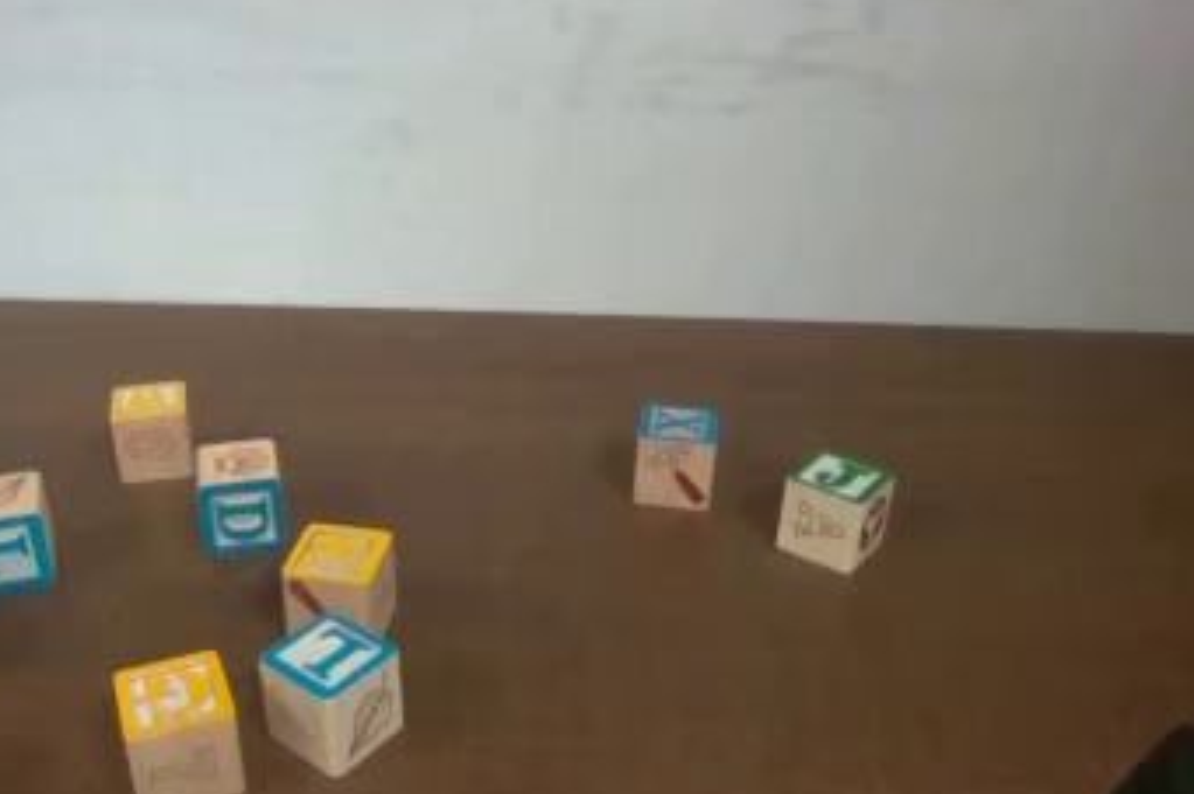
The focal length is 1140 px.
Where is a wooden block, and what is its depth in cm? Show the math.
Pixel: (330, 669)
Edge pixels: (274, 736), (395, 645)
Apparent span = √((395 − 274)² + (736 − 645)²) = 151 px
Physical span ≈ 4.6 cm
Depth = focal length × physical span ÷ apparent span = 1140 × 4.6 ÷ 151 = 34.7 cm
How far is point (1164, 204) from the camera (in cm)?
57.3
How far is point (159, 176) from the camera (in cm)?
61.7
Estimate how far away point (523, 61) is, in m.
0.570
